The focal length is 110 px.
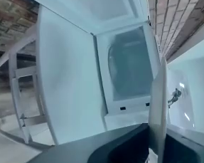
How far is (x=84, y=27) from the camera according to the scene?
1.296ft

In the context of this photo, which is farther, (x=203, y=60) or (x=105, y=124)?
(x=203, y=60)

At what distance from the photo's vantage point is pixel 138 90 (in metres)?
0.398

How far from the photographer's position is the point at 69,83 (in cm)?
32.3

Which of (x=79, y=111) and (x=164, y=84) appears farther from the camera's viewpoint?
(x=79, y=111)

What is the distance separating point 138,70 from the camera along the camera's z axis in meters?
0.400

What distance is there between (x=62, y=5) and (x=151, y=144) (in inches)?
13.65

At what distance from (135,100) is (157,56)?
7.39 inches

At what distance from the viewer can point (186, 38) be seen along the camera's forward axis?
2.820 ft

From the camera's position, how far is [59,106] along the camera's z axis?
27.7 centimetres

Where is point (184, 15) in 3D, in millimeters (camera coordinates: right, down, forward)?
(465, -418, 446)

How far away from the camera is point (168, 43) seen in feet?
3.551

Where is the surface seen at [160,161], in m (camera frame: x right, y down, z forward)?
(0.044, 0.074, 0.076)

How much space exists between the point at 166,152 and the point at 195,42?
1.086 m

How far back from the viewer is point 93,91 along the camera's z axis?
416 mm

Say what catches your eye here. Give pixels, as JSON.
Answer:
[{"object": "plate", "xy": [157, 94]}]

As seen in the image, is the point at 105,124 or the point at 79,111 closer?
the point at 79,111

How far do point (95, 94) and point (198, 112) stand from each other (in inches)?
148.79
